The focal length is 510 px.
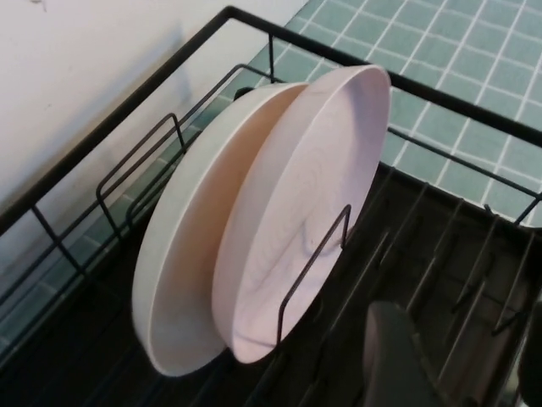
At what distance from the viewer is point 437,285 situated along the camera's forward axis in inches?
16.17

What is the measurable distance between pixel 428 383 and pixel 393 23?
62.7cm

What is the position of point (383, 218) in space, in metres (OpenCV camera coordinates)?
(0.097, 0.009, 0.454)

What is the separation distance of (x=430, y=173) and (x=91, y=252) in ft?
1.035

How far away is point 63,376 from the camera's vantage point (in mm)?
376

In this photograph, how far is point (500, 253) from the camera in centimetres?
42.3

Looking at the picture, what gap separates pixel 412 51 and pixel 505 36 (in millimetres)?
119

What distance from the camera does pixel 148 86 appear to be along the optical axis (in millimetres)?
355

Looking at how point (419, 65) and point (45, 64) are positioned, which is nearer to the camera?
point (45, 64)

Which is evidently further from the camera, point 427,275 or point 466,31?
point 466,31

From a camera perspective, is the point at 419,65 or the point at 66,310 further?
the point at 419,65

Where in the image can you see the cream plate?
(183,262)

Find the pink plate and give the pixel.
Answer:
[305,212]

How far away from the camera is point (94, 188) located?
39.7cm

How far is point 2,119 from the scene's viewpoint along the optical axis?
287mm

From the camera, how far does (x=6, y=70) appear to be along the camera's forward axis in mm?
275

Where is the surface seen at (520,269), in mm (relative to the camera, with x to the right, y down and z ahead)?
(195, 48, 409)

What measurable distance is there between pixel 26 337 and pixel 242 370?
0.165m

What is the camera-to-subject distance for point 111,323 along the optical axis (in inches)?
15.77
